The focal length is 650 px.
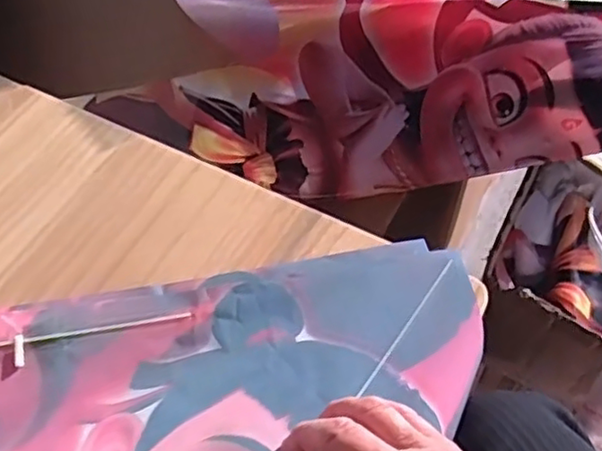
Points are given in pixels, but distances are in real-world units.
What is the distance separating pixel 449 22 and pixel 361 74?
0.081 m

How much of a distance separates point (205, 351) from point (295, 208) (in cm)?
11.8

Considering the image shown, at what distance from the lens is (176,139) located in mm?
508

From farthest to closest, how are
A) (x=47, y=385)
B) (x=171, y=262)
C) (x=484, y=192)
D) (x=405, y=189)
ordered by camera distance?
(x=484, y=192)
(x=405, y=189)
(x=171, y=262)
(x=47, y=385)

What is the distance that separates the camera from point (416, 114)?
1.678 ft

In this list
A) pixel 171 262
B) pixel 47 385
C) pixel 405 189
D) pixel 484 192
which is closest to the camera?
pixel 47 385

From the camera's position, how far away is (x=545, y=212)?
66.7 centimetres

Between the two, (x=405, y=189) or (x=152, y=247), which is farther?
(x=405, y=189)

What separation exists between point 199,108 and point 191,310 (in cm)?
18.6

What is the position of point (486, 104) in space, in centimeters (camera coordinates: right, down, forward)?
(15.1, -9.9, 51.3)

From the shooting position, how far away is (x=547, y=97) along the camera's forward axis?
51.2cm

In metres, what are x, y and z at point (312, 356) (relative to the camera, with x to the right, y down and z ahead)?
(0.007, 0.078, 0.388)

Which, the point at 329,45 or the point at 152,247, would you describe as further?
the point at 329,45

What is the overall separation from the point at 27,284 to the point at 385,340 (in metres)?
0.226

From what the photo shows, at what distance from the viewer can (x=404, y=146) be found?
1.659 feet

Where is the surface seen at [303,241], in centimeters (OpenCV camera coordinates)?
(0.2, 1.1, 43.7)

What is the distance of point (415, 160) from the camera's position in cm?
50.4

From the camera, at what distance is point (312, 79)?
516 millimetres

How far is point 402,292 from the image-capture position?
41.1cm

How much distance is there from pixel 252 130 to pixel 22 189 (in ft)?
0.544

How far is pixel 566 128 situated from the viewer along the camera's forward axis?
50.8 centimetres

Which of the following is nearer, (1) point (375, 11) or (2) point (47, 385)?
(2) point (47, 385)
